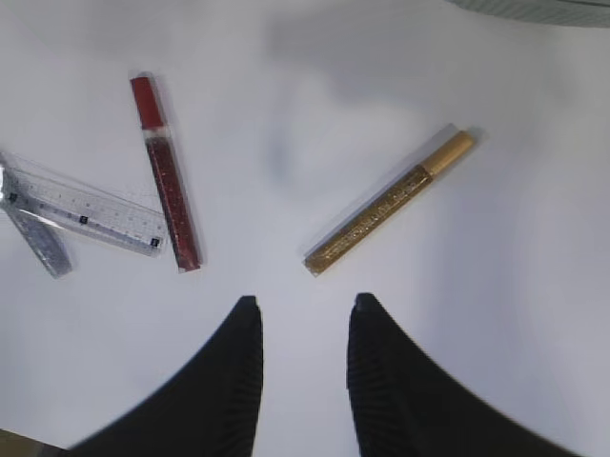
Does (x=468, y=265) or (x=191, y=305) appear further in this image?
(x=191, y=305)

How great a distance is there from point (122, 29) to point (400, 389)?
307 millimetres

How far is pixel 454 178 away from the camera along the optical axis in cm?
29.4

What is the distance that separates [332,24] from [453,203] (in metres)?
0.135

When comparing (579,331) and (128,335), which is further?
(128,335)

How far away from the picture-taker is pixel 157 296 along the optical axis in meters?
0.335

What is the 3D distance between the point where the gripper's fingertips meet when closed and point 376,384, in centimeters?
3.8

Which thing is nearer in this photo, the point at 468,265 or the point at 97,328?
the point at 468,265

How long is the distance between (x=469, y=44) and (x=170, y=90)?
0.191 meters

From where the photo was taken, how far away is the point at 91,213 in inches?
12.87

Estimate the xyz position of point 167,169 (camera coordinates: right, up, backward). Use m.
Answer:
(-0.093, 0.027, -0.311)

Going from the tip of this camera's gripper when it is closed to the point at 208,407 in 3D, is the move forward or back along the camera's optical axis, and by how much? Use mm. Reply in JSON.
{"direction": "back", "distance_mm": 50}

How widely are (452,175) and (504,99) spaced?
0.177 ft

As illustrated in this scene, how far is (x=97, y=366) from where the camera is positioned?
0.350 m

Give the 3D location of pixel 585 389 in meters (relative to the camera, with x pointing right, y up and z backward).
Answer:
(0.179, -0.115, -0.303)

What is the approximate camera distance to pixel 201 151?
1.031 feet

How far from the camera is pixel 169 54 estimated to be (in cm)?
30.7

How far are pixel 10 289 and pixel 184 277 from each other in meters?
0.135

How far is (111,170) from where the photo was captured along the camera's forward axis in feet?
1.065

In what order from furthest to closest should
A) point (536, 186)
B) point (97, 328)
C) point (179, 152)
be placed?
point (97, 328) → point (179, 152) → point (536, 186)

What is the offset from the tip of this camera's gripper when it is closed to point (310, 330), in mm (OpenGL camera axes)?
(3, -58, -202)

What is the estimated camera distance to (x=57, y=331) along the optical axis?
35.0 centimetres

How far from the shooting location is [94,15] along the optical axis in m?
0.309

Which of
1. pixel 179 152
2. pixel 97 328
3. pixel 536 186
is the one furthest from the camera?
pixel 97 328

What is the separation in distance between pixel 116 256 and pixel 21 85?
0.134m

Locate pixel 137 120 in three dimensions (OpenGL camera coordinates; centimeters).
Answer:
(-11.4, 6.1, -31.7)

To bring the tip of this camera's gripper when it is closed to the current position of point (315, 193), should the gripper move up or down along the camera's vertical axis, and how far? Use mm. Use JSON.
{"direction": "up", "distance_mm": 37}
